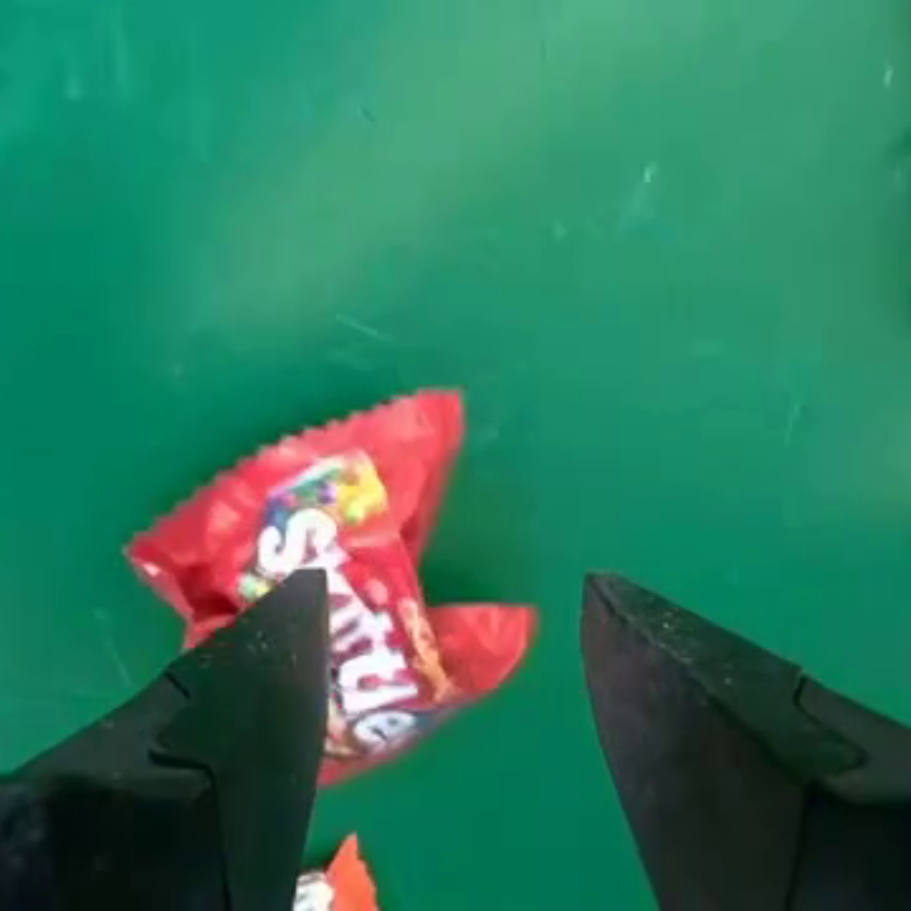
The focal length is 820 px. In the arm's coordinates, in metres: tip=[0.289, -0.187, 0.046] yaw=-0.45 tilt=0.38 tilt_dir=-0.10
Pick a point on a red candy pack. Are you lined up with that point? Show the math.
Red candy pack: pixel (322, 504)
Where the gripper would land: (400, 556)
Gap right in the image ~ -0.011 m
Gap up in the image ~ 0.008 m
Image right, in the arm's axes = (cos(yaw), sin(yaw)) = (cos(-0.45), sin(-0.45)) = (0.900, -0.435)
Image up, in the arm's axes = (-sin(yaw), cos(yaw)) = (0.435, 0.900)
Move = gap right * image right + gap up * image up = -0.011 * (0.900, -0.435) + 0.008 * (0.435, 0.900) = (-0.006, 0.012) m
New position = tip + move = (0.289, -0.187) + (-0.006, 0.012) = (0.283, -0.175) m
Distance to move = sqrt((-0.006)**2 + 0.012**2) = 0.013 m
Lined up (within 0.02 m)? 0.013 < 0.02, so yes
